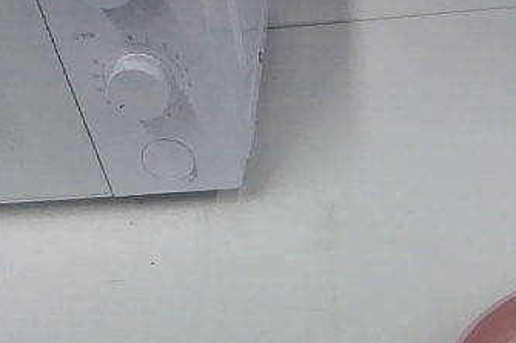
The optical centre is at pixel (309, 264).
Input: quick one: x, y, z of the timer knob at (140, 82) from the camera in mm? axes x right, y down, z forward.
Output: (-98, -104, 446)
